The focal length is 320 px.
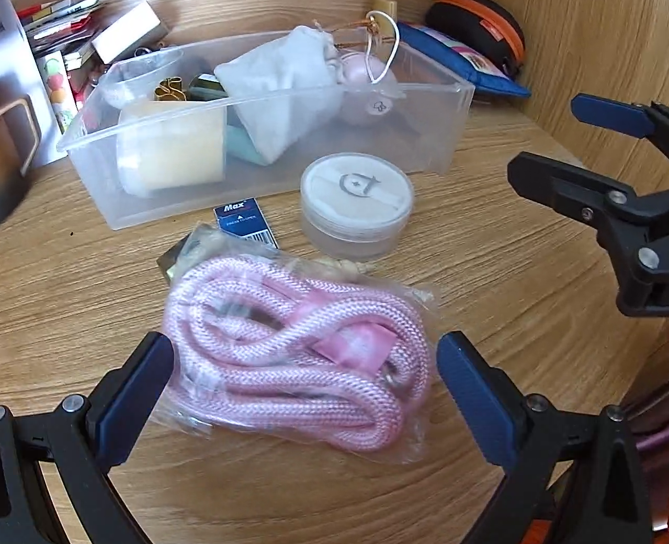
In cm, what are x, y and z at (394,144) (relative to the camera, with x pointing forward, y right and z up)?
(20.0, 4.1, 8.4)

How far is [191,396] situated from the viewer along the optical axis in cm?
10.4

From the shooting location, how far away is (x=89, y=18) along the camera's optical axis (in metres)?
0.151

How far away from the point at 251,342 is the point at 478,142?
283mm

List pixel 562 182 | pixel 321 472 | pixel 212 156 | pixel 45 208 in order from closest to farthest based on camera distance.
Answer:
pixel 562 182, pixel 321 472, pixel 212 156, pixel 45 208

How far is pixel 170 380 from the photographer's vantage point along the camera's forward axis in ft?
0.344

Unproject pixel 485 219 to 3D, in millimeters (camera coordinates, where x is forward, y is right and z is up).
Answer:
(210, 109, 35)

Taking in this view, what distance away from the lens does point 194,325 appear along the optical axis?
0.381 ft

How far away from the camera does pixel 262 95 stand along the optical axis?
141 mm

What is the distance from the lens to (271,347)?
11.9 centimetres

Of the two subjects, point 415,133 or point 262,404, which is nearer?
point 262,404

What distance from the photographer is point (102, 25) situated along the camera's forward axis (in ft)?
0.702

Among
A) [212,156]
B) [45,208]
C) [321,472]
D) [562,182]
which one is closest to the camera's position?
[562,182]

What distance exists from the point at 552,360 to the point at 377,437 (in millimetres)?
116

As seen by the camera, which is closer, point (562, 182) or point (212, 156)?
point (562, 182)

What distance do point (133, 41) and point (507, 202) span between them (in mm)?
374

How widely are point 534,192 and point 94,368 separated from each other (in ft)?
0.697

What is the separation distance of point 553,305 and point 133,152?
26.3 cm

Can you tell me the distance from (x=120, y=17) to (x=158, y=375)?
39.8 centimetres

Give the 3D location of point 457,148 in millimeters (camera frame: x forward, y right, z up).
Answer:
(264, 116, 110)

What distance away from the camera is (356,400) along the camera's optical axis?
112 millimetres

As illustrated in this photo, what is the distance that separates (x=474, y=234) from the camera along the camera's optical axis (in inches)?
7.89

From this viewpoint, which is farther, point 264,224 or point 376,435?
point 264,224
